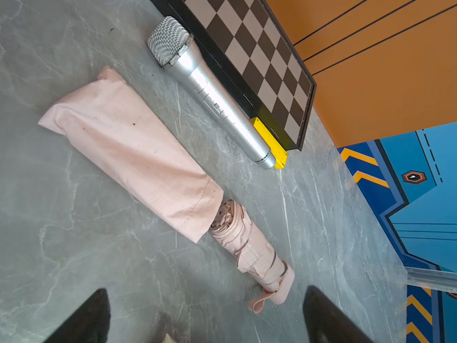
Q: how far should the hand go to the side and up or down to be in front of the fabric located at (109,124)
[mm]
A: Left by 91 millimeters / up by 26 millimeters.
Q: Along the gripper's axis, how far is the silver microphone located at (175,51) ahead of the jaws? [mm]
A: 213 millimeters.
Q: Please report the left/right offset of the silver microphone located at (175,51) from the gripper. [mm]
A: Left by 35 millimeters.
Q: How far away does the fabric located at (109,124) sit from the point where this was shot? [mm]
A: 212 millimeters.
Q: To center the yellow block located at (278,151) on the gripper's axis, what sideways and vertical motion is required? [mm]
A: Right by 117 millimeters / down by 62 millimeters.
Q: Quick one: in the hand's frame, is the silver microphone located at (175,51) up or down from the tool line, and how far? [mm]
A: Up by 81 millimeters.
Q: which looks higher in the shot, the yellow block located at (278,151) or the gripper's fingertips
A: The yellow block located at (278,151).
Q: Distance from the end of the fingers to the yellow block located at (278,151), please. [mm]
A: 322 millimeters.
